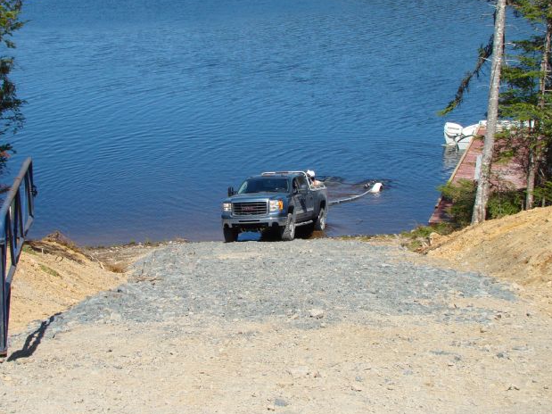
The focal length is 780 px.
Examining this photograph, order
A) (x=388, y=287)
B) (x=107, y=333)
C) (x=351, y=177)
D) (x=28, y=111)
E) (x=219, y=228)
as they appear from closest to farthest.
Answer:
(x=107, y=333) < (x=388, y=287) < (x=219, y=228) < (x=351, y=177) < (x=28, y=111)

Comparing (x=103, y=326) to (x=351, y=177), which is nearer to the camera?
(x=103, y=326)

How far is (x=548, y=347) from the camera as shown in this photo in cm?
924

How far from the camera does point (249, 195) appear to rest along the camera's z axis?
24.9 m

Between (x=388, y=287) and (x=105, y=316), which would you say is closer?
(x=105, y=316)

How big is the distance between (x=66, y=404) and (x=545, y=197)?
18387 millimetres

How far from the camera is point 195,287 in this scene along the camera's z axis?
43.6ft

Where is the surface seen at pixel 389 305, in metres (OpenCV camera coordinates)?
(1.68, 1.46, 11.57)

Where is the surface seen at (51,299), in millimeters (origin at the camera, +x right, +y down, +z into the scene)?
(-3484, 1431, 12069)

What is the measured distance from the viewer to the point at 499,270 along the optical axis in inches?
615

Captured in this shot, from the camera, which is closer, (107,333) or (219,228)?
(107,333)

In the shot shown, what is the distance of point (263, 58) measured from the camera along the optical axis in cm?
6332

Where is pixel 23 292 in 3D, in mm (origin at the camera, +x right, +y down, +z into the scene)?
(-3822, 1290, 11784)

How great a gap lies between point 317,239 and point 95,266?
9.25 m

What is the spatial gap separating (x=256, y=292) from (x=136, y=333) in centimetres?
339

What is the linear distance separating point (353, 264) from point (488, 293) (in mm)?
3654

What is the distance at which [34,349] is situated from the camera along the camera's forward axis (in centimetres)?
875

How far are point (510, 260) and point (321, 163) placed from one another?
26.3m

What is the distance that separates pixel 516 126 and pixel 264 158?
18508 mm

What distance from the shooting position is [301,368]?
8056 millimetres

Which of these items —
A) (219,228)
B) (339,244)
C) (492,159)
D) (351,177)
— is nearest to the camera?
(339,244)

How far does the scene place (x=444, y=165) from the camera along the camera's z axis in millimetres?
42588

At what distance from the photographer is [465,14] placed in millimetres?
76883
